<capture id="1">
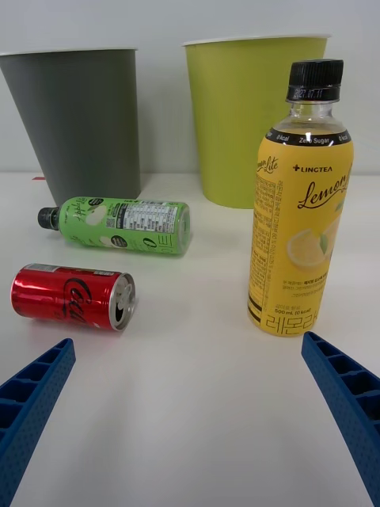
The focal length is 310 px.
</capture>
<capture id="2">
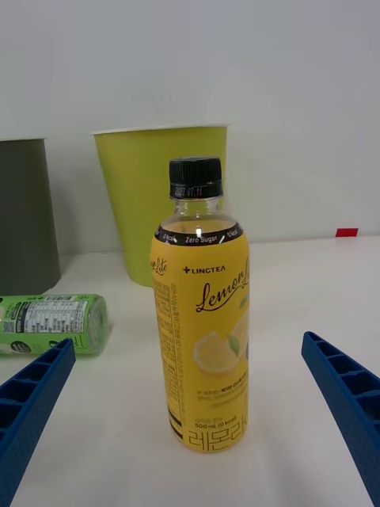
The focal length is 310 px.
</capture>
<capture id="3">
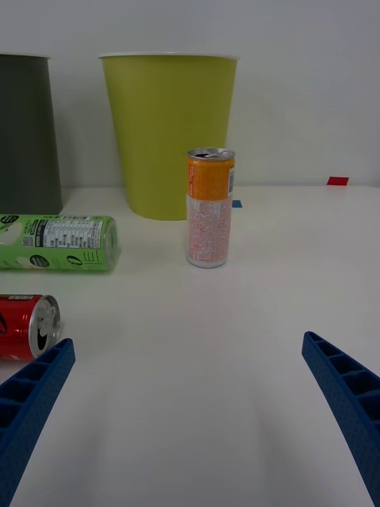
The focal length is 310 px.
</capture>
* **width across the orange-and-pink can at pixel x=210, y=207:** 2.0 inches
